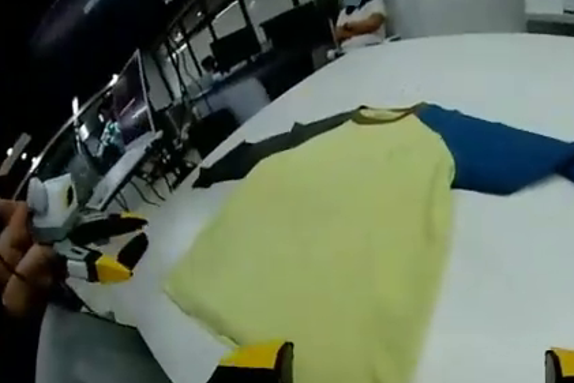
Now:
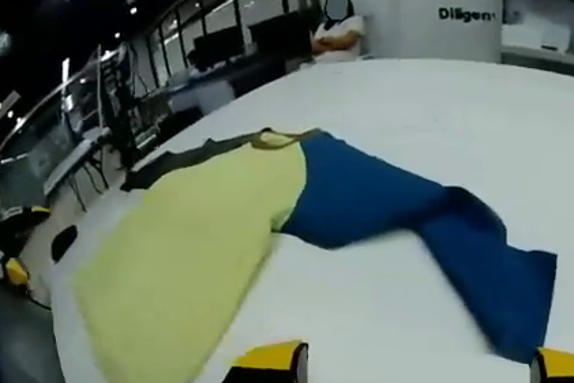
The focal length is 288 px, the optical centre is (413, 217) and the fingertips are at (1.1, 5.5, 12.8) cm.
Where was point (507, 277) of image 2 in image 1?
out of view
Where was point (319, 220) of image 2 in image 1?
[486, 174]
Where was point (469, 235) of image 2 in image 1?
out of view
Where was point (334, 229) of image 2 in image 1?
[505, 179]
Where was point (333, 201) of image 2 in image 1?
[488, 158]
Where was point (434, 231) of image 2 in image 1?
out of view
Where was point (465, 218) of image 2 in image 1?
out of view
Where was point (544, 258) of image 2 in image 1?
out of view
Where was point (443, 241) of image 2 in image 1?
out of view
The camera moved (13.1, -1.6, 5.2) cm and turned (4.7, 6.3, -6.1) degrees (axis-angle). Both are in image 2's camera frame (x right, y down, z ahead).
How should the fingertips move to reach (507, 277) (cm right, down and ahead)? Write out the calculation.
Same point in image 1: out of view, so can't triangulate
Depth by eye ≈ 19.1 cm
Right of the camera ≈ 6.6 cm
Down from the camera ≈ 4.2 cm
From the fingertips = (right, down, depth) - fingertips = (6.6, 4.2, 19.1) - (1.1, 5.5, 12.8) = (5.5, -1.3, 6.3) cm
Would closing now pinch that exact spot? no
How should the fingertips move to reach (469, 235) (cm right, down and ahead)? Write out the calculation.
Same point in image 1: out of view, so can't triangulate
Depth by eye ≈ 22.2 cm
Right of the camera = (x - centre x) · depth / focal length = (469 - 413) · 22.2 / 288 = 4.3 cm
Down from the camera = (y - centre y) · depth / focal length = (235 - 217) · 22.2 / 288 = 1.4 cm
From the fingertips = (right, down, depth) - fingertips = (4.3, 1.4, 22.2) - (1.1, 5.5, 12.8) = (3.2, -4.1, 9.4) cm
Would closing now pinch that exact spot? no
